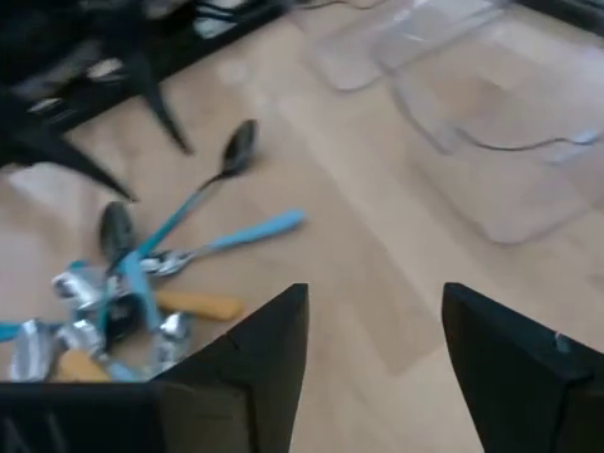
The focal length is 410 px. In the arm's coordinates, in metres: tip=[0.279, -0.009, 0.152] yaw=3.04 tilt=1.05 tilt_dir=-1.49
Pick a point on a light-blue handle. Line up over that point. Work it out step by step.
Light-blue handle: pixel (285, 222)
Where the gripper would land: (441, 430)
Error right in the image ≈ -0.107 m
Error up in the image ≈ 0.169 m
Image right, in the arm's axes = (cos(yaw), sin(yaw)) = (cos(3.04), sin(3.04)) = (-0.995, 0.101)
Image up, in the arm's axes = (-sin(yaw), cos(yaw)) = (-0.101, -0.995)
Move = error right × image right + error up × image up = -0.107 × (-0.995, 0.101) + 0.169 × (-0.101, -0.995) = (0.089, -0.179) m
New position = tip + move = (0.279, -0.009) + (0.089, -0.179) = (0.368, -0.188) m
Length of the move = √(0.089² + (-0.179)²) = 0.200 m
Already lined up (within 0.02 m)? 0.200 ≥ 0.02, so no
